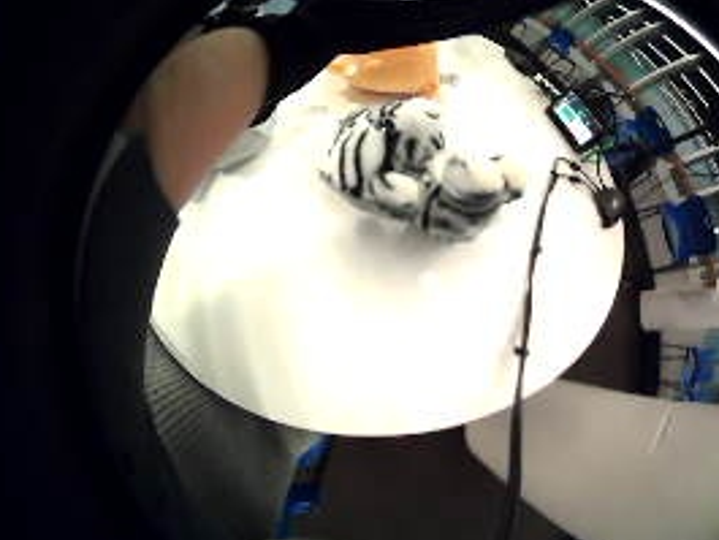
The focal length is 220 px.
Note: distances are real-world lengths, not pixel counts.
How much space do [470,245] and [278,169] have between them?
21.9cm

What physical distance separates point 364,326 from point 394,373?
1.74 inches

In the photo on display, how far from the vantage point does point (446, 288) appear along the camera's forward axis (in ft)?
0.607

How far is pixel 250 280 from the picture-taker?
0.192 m

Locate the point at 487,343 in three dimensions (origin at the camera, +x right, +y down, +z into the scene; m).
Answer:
(0.111, 0.067, 0.168)

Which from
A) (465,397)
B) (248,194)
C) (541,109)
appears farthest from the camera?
(541,109)

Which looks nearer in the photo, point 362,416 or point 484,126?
point 362,416

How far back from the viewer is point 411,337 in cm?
17.3

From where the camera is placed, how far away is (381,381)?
0.532 ft

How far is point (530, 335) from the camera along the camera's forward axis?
0.562 feet

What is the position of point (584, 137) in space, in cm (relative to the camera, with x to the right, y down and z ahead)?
(42.2, -29.6, 22.8)

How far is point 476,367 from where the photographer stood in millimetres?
162

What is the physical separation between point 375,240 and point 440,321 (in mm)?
92

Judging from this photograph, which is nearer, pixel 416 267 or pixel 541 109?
pixel 416 267

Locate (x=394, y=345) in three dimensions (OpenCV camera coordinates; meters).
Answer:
(0.027, 0.061, 0.172)

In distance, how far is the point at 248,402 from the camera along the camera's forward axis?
16.1 cm

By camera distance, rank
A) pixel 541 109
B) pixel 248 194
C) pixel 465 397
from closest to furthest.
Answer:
pixel 465 397 → pixel 248 194 → pixel 541 109

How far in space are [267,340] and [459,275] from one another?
18.0 cm

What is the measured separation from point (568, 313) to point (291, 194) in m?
0.340

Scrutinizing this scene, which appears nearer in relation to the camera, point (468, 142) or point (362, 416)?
point (362, 416)

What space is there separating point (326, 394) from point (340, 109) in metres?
0.313

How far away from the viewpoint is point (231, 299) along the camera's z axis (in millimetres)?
187

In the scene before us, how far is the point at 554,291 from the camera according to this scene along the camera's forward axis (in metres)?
0.185
